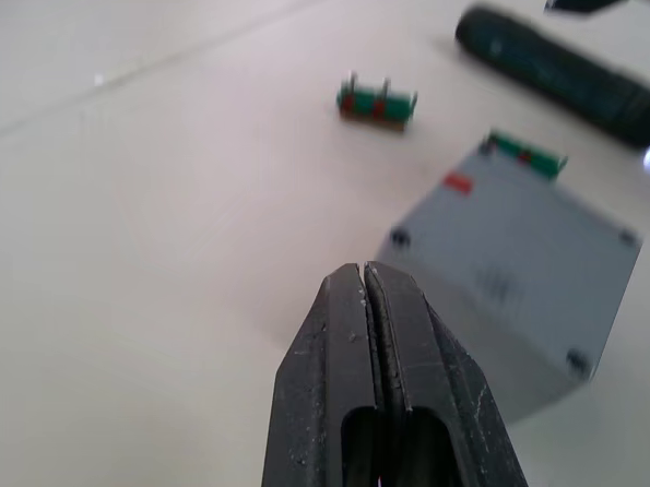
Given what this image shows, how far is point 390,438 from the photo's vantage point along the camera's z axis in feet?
0.197

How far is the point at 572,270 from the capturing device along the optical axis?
153 millimetres

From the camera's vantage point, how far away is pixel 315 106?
0.272 m

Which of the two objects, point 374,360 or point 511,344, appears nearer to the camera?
point 374,360

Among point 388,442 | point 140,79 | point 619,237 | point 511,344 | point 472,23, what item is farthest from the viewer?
point 472,23

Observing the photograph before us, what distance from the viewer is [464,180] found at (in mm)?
173

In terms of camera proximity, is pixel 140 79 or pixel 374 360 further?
pixel 140 79

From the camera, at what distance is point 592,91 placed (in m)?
0.306

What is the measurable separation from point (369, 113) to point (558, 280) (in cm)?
16.4

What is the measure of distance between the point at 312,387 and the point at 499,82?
352mm

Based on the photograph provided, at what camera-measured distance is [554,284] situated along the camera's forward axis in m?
0.146

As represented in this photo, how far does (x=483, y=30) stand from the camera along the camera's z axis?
331 mm

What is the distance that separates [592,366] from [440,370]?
9.1 cm

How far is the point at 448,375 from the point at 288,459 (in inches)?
1.01

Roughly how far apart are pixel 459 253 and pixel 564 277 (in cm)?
3.9

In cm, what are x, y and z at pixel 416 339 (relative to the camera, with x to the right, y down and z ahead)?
(1.4, 1.5, 6.7)

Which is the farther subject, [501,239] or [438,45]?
[438,45]

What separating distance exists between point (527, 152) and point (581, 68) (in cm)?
11.0

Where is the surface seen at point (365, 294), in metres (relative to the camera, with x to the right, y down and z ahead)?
(0.007, 0.009, 0.078)

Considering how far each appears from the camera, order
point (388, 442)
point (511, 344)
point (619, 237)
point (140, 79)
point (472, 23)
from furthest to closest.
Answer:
point (472, 23) > point (140, 79) > point (619, 237) > point (511, 344) > point (388, 442)

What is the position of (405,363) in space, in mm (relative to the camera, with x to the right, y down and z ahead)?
(12, 17, 63)

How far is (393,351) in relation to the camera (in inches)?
2.56

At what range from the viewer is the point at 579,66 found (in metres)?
0.312
